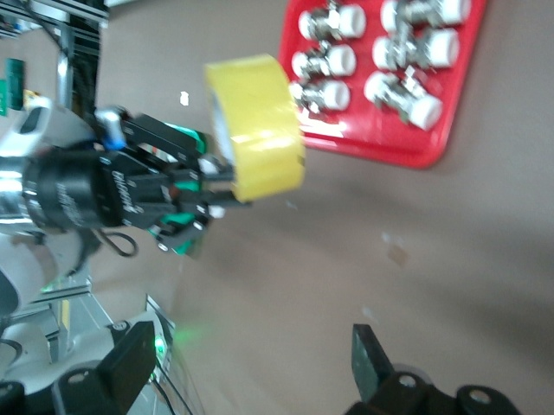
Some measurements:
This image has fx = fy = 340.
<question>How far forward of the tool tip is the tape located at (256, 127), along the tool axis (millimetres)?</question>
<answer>Approx. 78 millimetres</answer>
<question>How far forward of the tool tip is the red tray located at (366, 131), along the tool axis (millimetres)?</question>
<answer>Approx. 380 millimetres</answer>
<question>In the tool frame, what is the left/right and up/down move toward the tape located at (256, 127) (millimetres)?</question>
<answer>4 millimetres left / 107 millimetres up</answer>
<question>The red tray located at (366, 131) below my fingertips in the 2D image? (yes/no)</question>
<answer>No</answer>
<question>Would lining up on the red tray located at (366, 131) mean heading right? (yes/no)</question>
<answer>Yes</answer>
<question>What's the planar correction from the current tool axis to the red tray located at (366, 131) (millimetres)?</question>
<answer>152 millimetres right / 138 millimetres up</answer>
